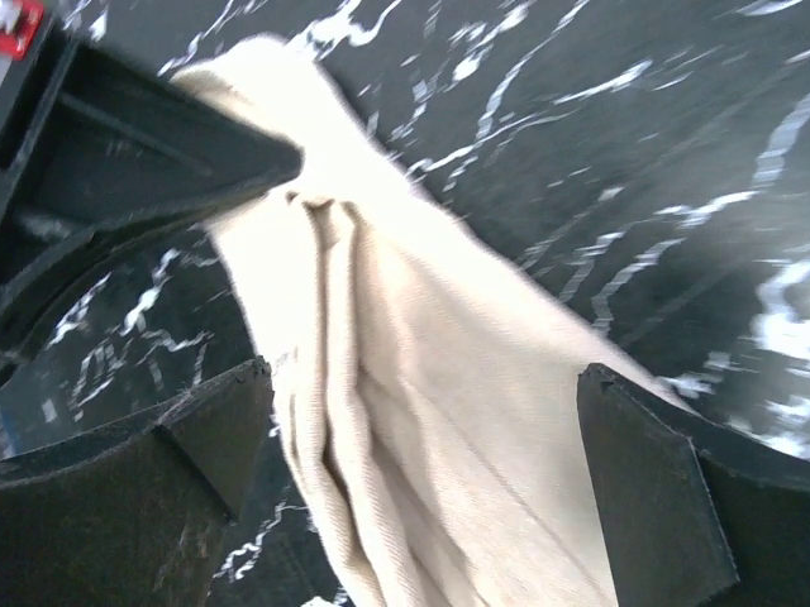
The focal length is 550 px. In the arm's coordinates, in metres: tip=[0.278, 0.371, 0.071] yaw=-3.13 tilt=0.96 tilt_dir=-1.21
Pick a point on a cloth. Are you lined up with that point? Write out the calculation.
Cloth: at (427, 354)
Where the gripper would land if lowered straight down: (482, 360)
Offset right in the picture ≈ -0.022 m
Offset up in the picture ≈ 0.001 m
Picture right, in the arm's axes = (cos(yaw), sin(yaw)) = (cos(-3.13), sin(-3.13)) = (-1.000, -0.012)
Picture up, in the arm's axes = (-sin(yaw), cos(yaw)) = (0.012, -1.000)
Move = offset right × picture right + offset up × picture up = -0.022 × (-1.000, -0.012) + 0.001 × (0.012, -1.000) = (0.022, -0.001) m
Goal = tip + move = (0.278, 0.371) + (0.022, -0.001) = (0.300, 0.370) m
Distance to move = √(0.022² + (-0.001)²) = 0.022 m
Lined up (within 0.02 m)? 0.022 ≥ 0.02, so no
